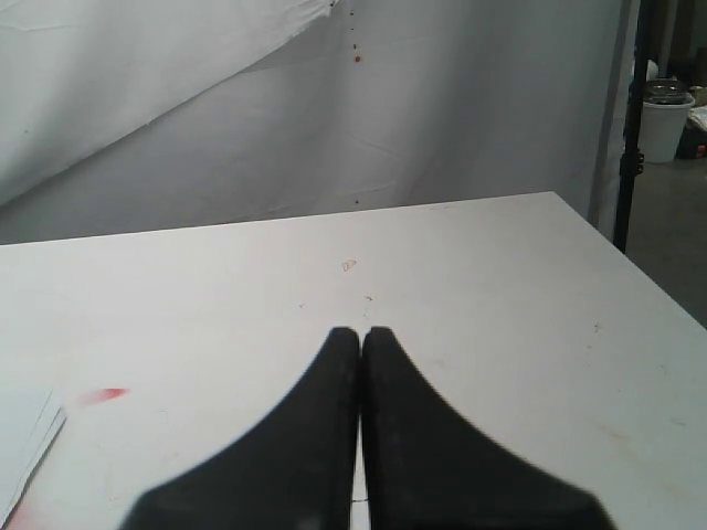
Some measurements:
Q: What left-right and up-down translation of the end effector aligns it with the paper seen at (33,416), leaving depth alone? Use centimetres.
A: 22.5 cm to the left; 17.8 cm down
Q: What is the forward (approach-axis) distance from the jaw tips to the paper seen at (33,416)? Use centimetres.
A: 22.4 cm
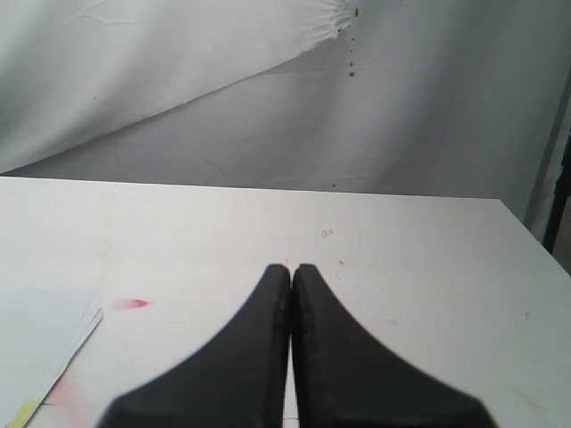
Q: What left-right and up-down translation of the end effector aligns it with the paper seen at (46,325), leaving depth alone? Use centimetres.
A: 21.1 cm to the left; 17.3 cm down
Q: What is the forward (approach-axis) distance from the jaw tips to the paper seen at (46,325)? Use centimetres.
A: 23.3 cm
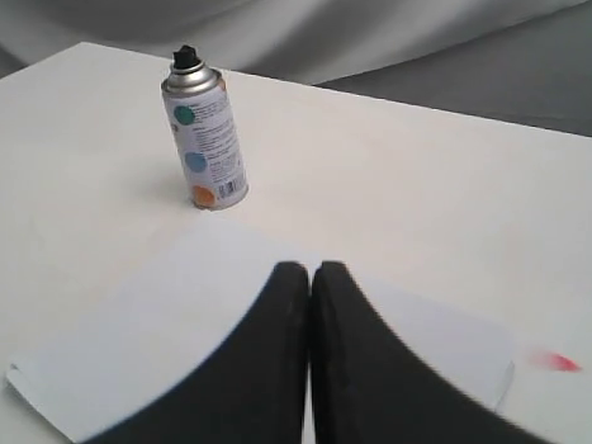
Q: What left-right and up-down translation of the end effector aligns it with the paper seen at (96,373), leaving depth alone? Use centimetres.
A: 14.8 cm to the left; 23.2 cm down
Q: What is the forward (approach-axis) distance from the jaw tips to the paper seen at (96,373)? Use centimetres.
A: 28.2 cm
